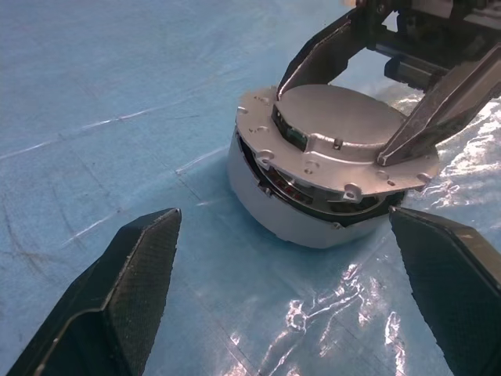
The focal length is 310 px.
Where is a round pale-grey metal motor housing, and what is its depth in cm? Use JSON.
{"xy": [305, 172], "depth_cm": 11.2}
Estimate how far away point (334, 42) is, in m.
0.149
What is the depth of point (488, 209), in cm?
17.8
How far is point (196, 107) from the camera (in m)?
0.218
